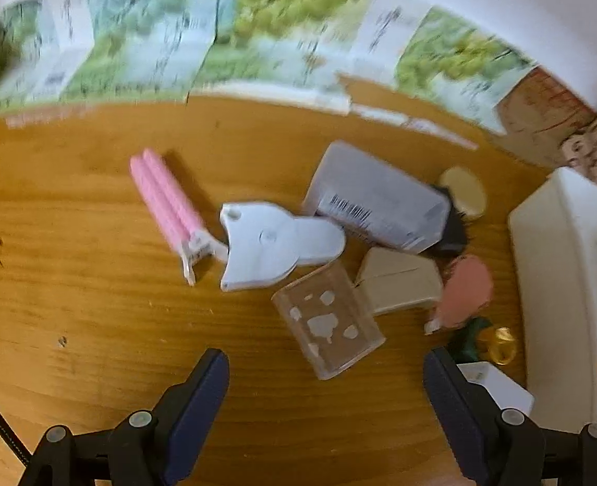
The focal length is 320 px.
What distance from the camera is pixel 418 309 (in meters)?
0.22

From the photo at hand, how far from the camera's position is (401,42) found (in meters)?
0.29

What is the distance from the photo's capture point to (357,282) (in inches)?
8.16

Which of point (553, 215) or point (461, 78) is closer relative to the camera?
point (553, 215)

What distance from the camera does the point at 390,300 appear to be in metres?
0.20

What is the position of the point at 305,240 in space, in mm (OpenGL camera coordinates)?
(4, 1, -207)

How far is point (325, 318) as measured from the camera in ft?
0.67

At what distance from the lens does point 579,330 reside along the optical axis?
0.535 ft

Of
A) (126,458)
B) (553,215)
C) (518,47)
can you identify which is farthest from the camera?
(518,47)

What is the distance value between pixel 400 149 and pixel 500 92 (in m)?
0.20

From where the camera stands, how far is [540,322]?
0.21 m

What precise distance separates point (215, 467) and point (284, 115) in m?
0.28

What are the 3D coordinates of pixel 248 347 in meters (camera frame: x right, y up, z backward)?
(-0.032, -0.065, -0.192)

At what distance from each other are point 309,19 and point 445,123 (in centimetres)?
18.5

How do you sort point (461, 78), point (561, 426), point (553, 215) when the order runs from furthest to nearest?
1. point (461, 78)
2. point (553, 215)
3. point (561, 426)

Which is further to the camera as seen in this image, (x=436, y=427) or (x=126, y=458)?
(x=436, y=427)

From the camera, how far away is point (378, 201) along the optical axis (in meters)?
0.19

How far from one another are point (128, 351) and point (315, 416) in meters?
0.13

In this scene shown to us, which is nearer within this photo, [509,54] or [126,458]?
[126,458]

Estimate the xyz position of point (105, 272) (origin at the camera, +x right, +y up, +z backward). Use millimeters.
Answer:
(-134, -18, -191)

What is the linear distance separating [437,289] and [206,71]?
282 millimetres

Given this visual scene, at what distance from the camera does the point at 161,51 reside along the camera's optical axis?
0.28 m

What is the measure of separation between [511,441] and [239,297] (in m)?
0.17
